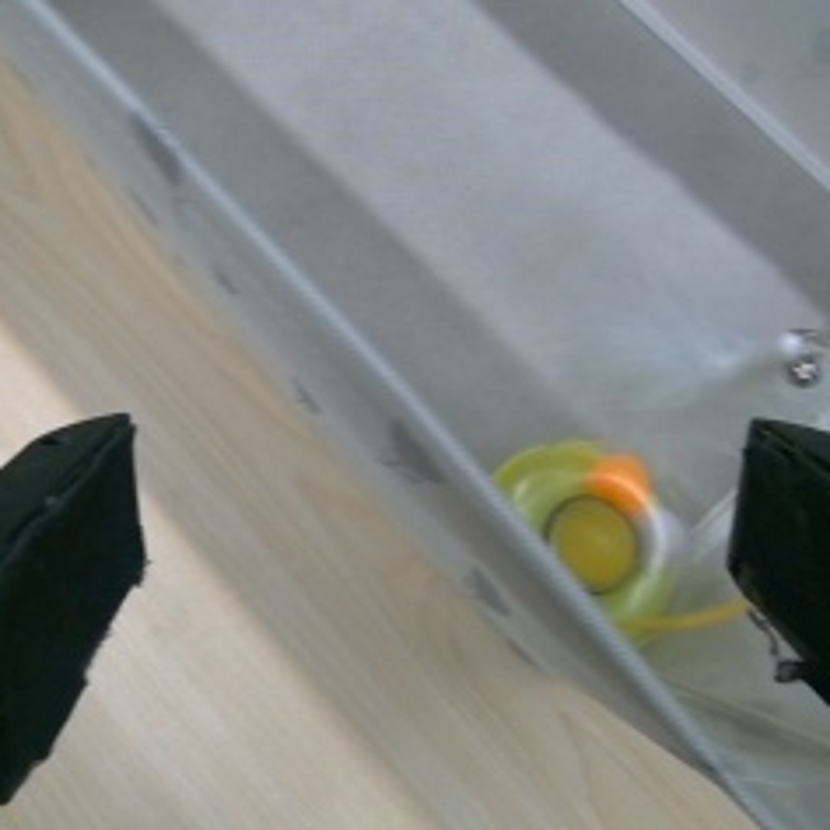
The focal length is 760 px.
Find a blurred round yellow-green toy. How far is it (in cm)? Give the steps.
Position in the image: (586, 523)
Edge pixels: (542, 445), (671, 593)
Apparent size = sqrt((671 - 542)^2 + (593 - 445)^2) = 196 px
Physical size: about 7.9 cm
Depth = focal length * physical size / apparent size = 760 * 7.9 / 196 = 30.6 cm
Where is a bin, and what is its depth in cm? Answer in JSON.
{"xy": [607, 183], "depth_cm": 37.8}
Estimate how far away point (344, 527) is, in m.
0.353
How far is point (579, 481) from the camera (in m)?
0.302
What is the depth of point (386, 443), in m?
0.190
